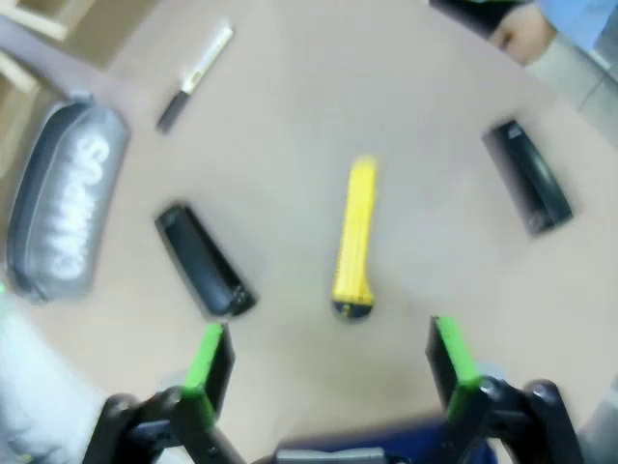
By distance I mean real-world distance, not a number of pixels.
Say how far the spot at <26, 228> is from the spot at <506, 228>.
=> 0.460 m
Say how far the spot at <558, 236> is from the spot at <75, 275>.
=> 0.510 m
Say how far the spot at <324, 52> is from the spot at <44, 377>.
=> 0.712 m
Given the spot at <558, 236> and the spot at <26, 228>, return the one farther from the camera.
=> the spot at <558, 236>
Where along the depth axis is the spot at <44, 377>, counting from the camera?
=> 0.501 m
